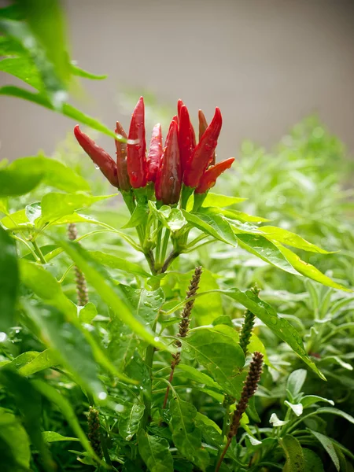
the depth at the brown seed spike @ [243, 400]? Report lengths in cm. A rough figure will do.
roughly 38 centimetres
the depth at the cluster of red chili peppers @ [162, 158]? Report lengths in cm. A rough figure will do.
roughly 40 centimetres
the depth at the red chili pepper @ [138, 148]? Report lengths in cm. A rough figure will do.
roughly 38 centimetres
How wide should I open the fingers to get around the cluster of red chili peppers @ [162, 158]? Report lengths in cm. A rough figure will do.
roughly 8 centimetres
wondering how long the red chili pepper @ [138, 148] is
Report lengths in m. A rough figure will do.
roughly 0.05 metres
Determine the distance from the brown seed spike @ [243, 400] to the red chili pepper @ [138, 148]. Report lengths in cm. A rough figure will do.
roughly 15 centimetres
